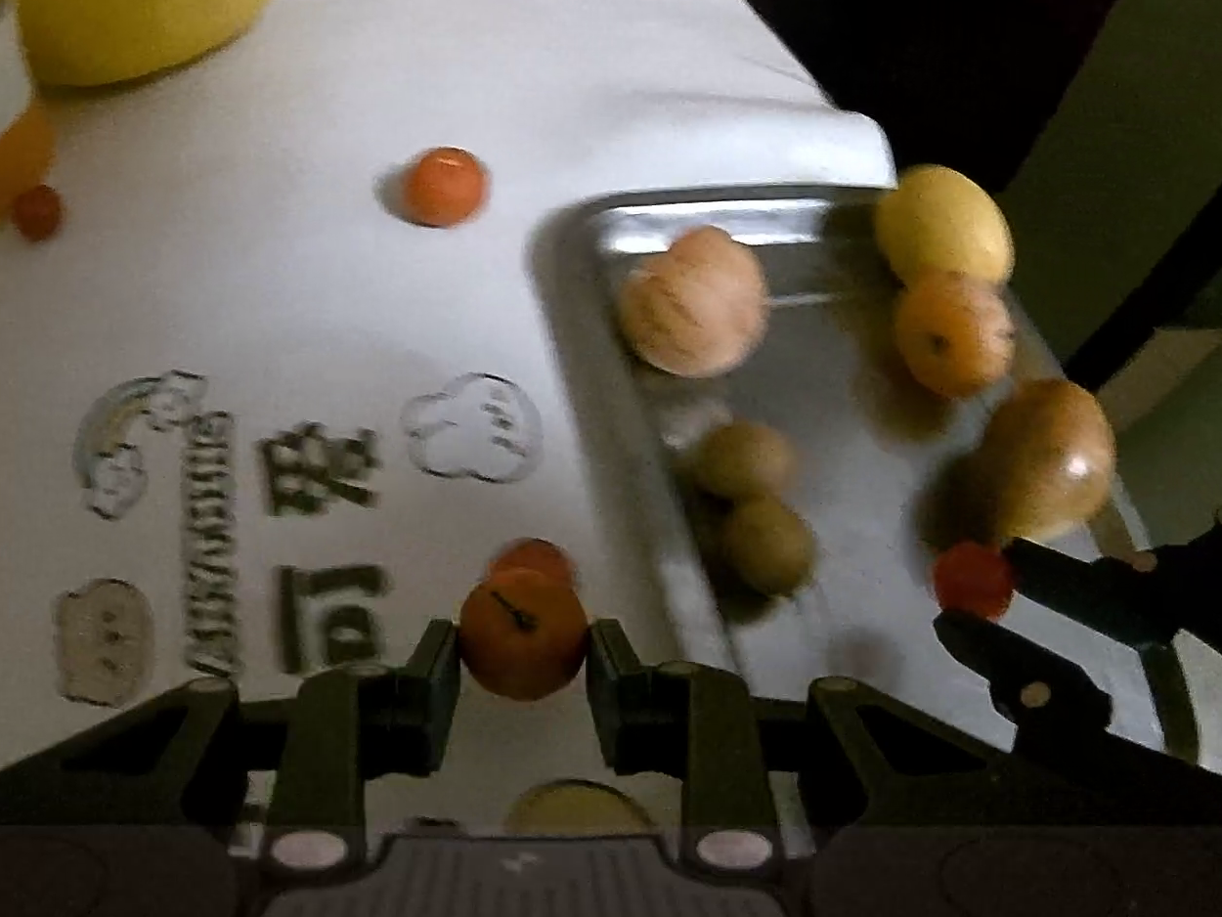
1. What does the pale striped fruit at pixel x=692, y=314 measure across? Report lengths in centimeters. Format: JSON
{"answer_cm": 4.8}
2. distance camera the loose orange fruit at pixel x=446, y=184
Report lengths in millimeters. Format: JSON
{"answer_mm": 257}
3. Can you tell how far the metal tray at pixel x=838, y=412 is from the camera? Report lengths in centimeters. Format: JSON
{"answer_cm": 24.4}
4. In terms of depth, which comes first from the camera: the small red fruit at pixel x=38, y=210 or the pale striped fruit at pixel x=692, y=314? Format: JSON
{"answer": "pale striped fruit"}
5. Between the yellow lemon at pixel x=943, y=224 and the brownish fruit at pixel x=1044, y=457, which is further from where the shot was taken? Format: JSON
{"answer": "yellow lemon"}
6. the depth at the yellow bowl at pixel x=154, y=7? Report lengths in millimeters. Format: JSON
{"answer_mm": 262}
